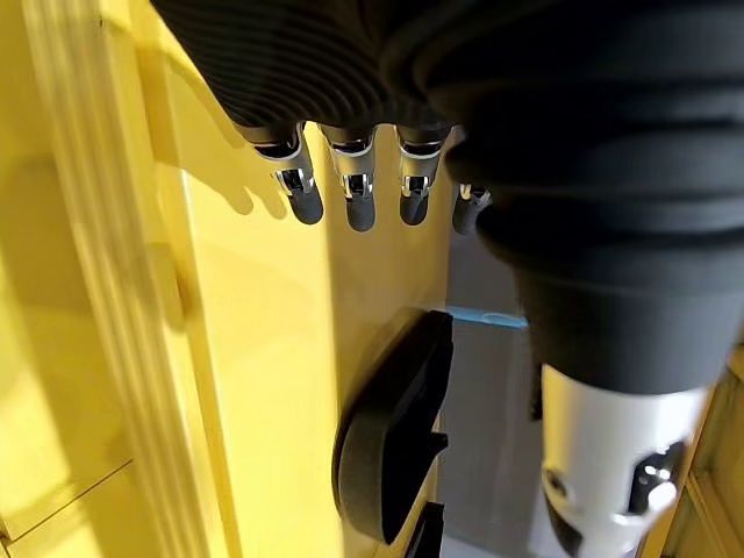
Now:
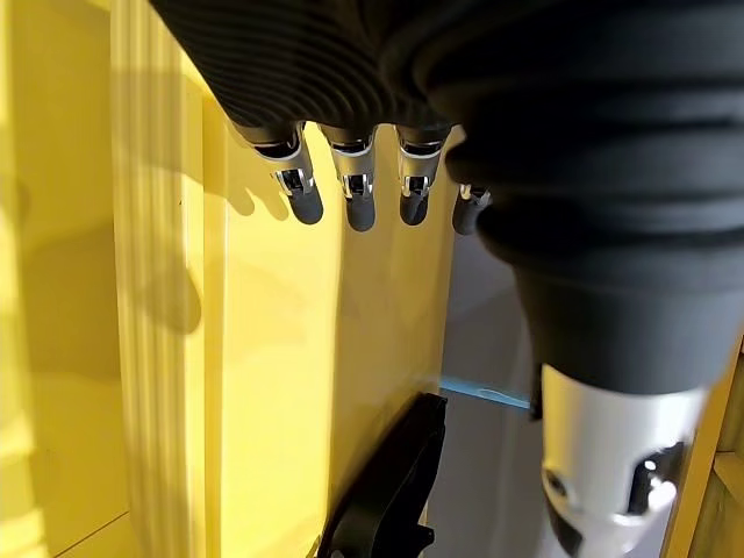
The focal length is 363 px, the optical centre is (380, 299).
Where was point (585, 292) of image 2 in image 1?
on the gripper
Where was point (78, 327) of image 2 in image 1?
[55, 261]
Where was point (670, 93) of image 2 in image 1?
on the gripper
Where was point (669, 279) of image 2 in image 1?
on the gripper
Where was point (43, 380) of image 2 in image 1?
[28, 319]
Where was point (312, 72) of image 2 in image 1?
on the gripper
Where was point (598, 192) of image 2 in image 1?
on the gripper
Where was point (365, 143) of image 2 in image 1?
on the gripper
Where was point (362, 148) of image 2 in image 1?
on the gripper
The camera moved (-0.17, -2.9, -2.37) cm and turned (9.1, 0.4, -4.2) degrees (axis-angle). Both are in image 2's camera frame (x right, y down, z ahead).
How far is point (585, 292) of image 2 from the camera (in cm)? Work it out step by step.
Match in image 1: it moves with the camera, so can't triangulate
Depth by eye ≈ 5.0 cm
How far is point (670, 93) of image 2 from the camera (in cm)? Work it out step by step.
Match in image 1: it moves with the camera, so can't triangulate
Depth by eye ≈ 4.0 cm
